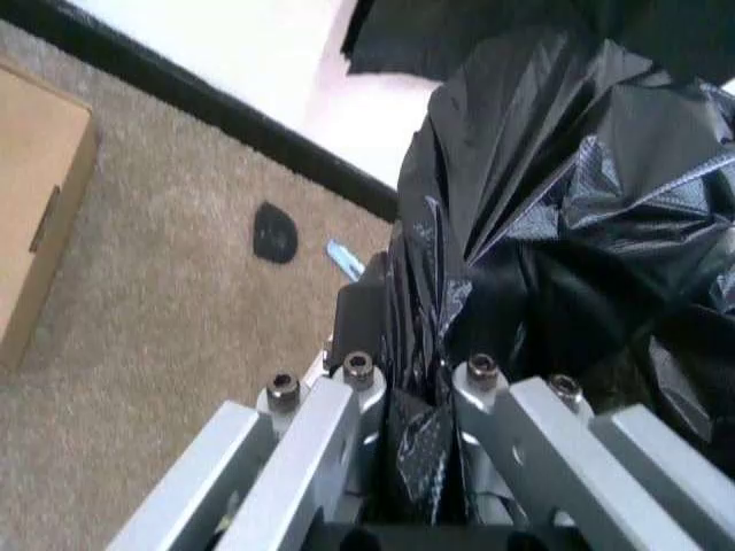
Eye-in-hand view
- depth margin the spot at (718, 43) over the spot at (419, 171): 171 mm
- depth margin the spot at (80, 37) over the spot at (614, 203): 266 mm
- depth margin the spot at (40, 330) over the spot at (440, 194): 218 mm
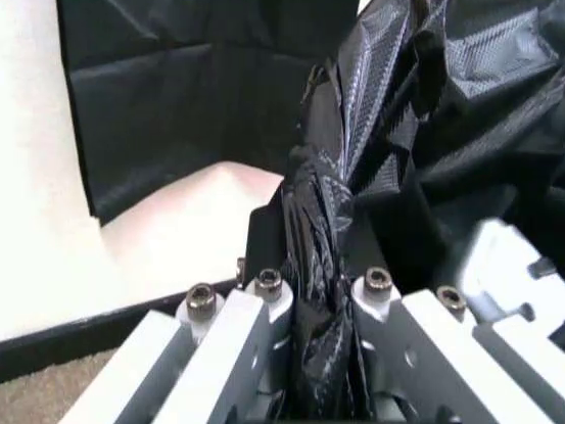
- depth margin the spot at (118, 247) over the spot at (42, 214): 66 mm
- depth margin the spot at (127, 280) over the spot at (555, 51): 305 mm
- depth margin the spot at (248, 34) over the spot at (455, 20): 232 mm
